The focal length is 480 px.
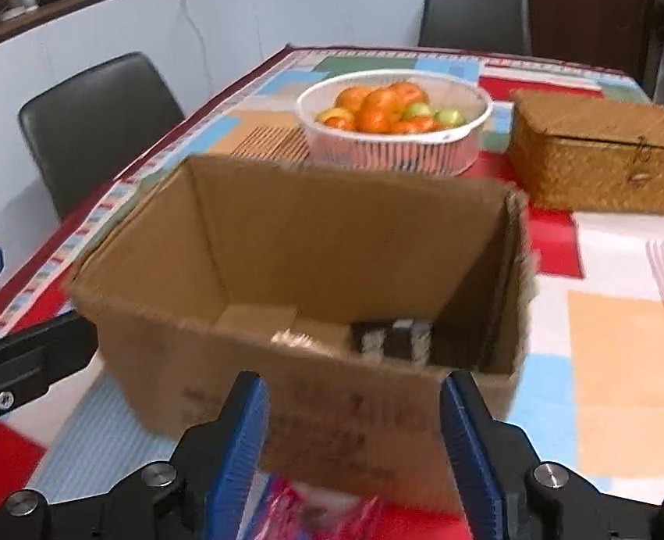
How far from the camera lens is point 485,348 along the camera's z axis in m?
0.318

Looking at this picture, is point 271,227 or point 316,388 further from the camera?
point 271,227

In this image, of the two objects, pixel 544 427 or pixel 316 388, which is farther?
pixel 544 427

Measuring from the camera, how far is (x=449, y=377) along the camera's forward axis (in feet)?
0.363

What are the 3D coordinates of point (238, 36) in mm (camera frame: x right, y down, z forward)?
(-388, -940, 1765)

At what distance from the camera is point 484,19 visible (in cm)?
142.8

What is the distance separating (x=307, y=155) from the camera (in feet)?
2.110

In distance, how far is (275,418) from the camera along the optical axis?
23.1cm

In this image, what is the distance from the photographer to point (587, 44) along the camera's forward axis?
194.2 cm

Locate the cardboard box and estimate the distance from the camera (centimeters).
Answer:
(316, 287), 36.7 centimeters

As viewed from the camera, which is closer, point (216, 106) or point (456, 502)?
point (456, 502)

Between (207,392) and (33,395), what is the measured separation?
0.131 m

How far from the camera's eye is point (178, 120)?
1.012 metres

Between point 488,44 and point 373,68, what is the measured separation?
735 millimetres

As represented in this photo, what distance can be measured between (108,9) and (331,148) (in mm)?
1015

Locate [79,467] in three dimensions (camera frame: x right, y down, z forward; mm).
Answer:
(-189, 148, 302)

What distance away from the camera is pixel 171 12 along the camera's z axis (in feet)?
4.439

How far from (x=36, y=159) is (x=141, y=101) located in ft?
0.899
